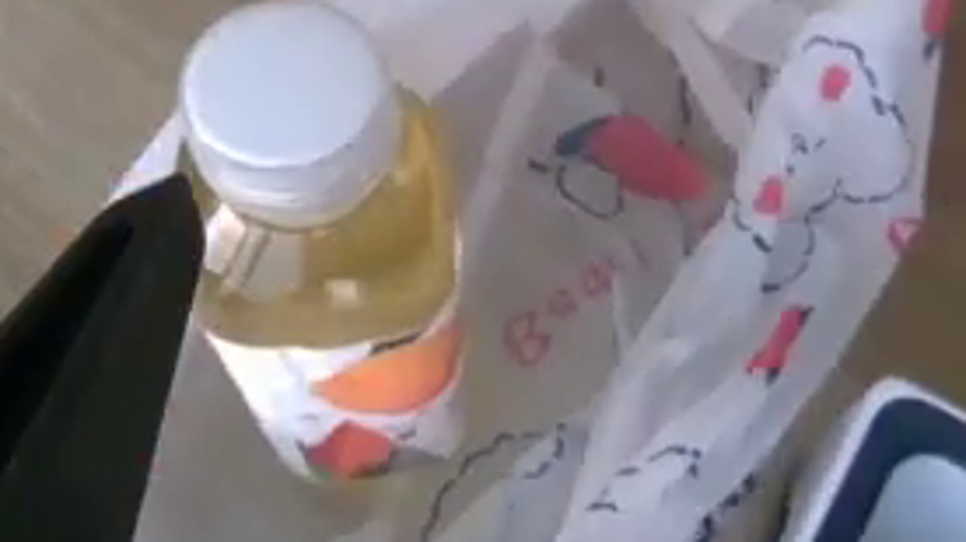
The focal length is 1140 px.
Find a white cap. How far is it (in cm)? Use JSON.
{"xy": [288, 89], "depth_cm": 18.4}
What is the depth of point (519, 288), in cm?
38.0
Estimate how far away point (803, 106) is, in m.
0.32
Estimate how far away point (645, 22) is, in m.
0.40
